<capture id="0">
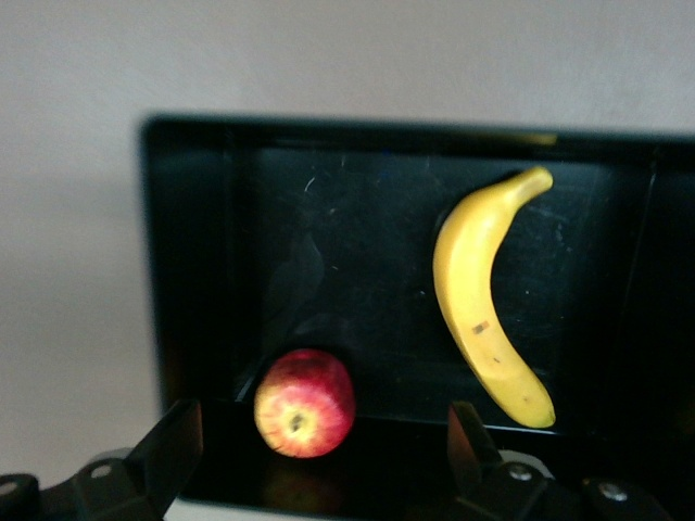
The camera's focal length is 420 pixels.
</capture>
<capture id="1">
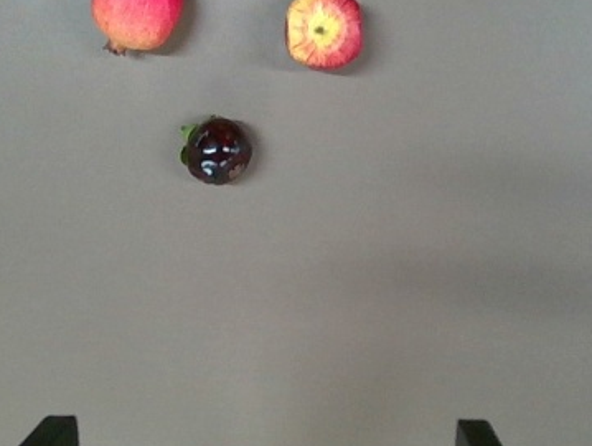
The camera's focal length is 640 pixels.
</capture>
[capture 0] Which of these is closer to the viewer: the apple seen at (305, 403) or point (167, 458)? point (167, 458)
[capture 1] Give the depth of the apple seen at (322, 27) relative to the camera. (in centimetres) 51.9
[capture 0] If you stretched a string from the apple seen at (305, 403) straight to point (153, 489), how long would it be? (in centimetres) 17.0
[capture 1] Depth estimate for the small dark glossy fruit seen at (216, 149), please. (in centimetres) 56.4
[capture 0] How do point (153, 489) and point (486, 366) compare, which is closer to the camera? point (153, 489)
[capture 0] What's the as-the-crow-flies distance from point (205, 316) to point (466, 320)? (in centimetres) 17.9
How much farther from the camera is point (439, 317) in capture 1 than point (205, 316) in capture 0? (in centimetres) 34.6
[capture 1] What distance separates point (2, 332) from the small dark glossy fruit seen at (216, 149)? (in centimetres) 32.2
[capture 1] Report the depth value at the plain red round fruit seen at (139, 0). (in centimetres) 52.2
